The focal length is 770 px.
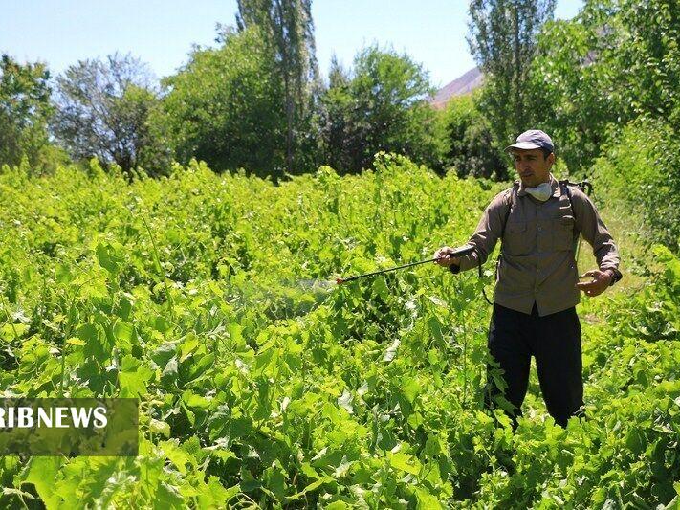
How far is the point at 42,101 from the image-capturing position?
3273 centimetres

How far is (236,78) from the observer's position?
31.2m

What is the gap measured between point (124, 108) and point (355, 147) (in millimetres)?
10034

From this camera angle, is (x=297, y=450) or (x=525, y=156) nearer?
(x=297, y=450)

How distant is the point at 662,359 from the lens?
10.6 ft

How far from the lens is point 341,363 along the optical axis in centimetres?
359

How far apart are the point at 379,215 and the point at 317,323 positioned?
3.52 m

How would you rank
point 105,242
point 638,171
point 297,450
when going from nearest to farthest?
point 297,450, point 105,242, point 638,171

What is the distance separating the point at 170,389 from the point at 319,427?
1.66ft

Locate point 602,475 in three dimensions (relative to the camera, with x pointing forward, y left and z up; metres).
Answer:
(2.73, -0.92, -0.78)

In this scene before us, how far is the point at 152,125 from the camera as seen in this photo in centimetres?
3243

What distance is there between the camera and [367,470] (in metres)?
2.37

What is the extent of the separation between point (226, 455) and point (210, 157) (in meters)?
29.9

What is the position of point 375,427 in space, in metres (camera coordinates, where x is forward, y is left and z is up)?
(2.67, -0.12, -0.60)

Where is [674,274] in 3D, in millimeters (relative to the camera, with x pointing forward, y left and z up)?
(4399, -1905, -109)

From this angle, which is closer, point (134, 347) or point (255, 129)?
point (134, 347)

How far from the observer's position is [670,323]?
467 cm

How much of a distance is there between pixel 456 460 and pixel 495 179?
26103mm

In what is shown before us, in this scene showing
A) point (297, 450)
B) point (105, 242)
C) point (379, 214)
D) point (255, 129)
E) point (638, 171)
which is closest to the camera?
point (297, 450)

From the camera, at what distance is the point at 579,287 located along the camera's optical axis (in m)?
3.57

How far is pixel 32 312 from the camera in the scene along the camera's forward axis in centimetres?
388

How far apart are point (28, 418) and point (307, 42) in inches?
1164

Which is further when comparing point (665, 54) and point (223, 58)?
point (223, 58)
